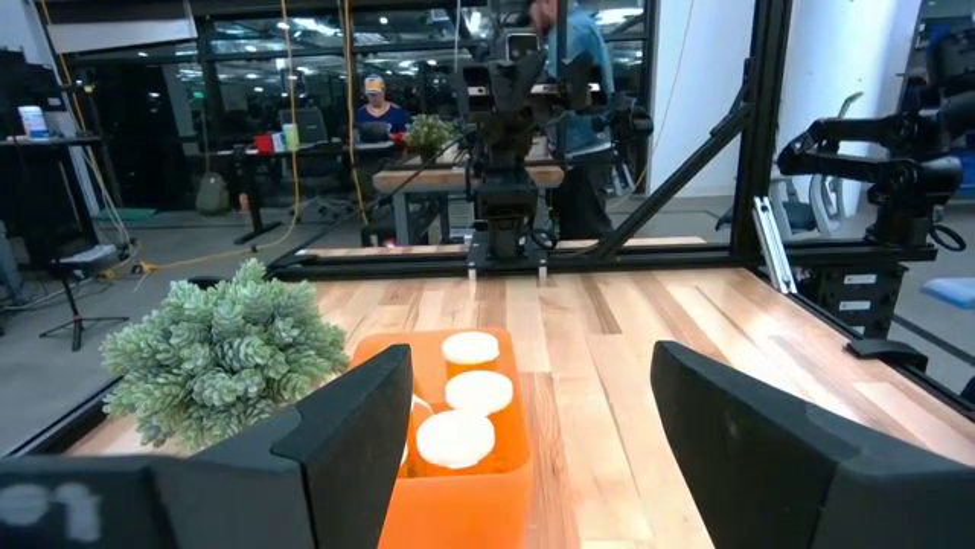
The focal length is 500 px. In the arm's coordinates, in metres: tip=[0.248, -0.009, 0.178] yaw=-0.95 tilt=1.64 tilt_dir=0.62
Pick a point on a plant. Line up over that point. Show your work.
Plant: at (229, 353)
Where the gripper would land: below the image
Offset right in the image ≈ -0.178 m
Offset up in the image ≈ 0.184 m
Image right, in the arm's axes = (cos(yaw), sin(yaw)) = (cos(-0.95), sin(-0.95)) = (0.582, -0.813)
Image up, in the arm's axes = (-sin(yaw), cos(yaw)) = (0.813, 0.582)
Move = offset right × image right + offset up × image up = -0.178 × (0.582, -0.813) + 0.184 × (0.813, 0.582) = (0.046, 0.252) m
Goal = tip + move = (0.248, -0.009) + (0.046, 0.252) = (0.294, 0.243) m
Distance to move = √(0.046² + 0.252²) = 0.256 m
Lined up to begin with (within 0.02 m)? 0.256 ≥ 0.02, so no
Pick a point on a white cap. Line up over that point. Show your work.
White cap: at (454, 435)
Where the gripper would land: below the image
Offset right in the image ≈ -0.037 m
Offset up in the image ≈ 0.155 m
Image right, in the arm's axes = (cos(yaw), sin(yaw)) = (cos(-0.95), sin(-0.95)) = (0.582, -0.813)
Image up, in the arm's axes = (-sin(yaw), cos(yaw)) = (0.813, 0.582)
Move = offset right × image right + offset up × image up = -0.037 × (0.582, -0.813) + 0.155 × (0.813, 0.582) = (0.104, 0.120) m
Goal = tip + move = (0.248, -0.009) + (0.104, 0.120) = (0.352, 0.111) m
Distance to move = √(0.104² + 0.120²) = 0.159 m
Lined up to begin with (within 0.02 m)? 0.159 ≥ 0.02, so no
